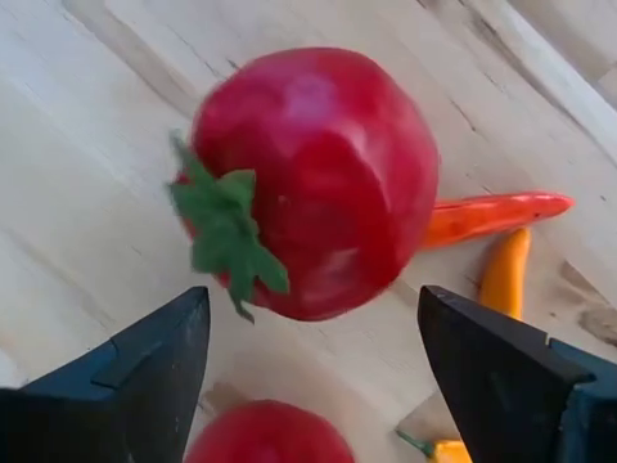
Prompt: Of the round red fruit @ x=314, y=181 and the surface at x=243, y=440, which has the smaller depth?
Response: The round red fruit @ x=314, y=181.

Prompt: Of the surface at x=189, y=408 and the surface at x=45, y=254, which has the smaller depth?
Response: The surface at x=189, y=408.

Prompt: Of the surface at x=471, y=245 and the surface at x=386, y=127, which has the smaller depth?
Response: The surface at x=386, y=127.

